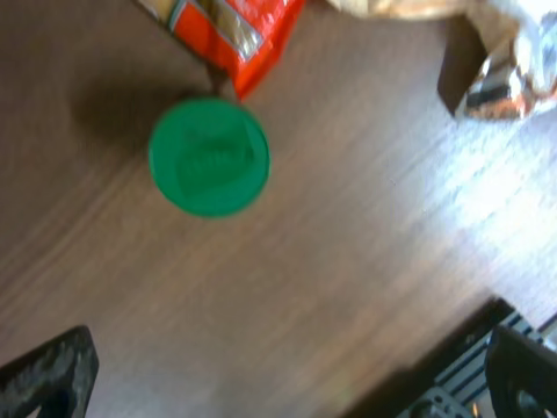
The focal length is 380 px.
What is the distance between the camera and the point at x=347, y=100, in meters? 0.284
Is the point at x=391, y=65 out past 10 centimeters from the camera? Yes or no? Yes
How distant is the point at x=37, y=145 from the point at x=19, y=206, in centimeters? 5.0
